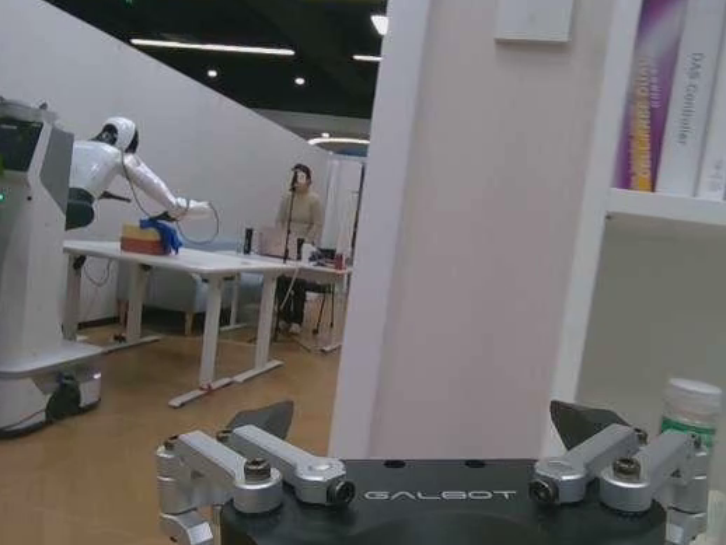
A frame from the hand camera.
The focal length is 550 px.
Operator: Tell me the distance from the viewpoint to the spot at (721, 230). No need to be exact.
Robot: I'd say 0.4 meters.
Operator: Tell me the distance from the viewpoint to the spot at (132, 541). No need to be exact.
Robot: I'd say 1.7 meters.
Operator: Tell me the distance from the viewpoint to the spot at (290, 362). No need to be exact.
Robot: I'd say 4.0 meters.
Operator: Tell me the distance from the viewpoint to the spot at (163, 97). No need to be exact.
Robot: I'd say 4.6 meters.
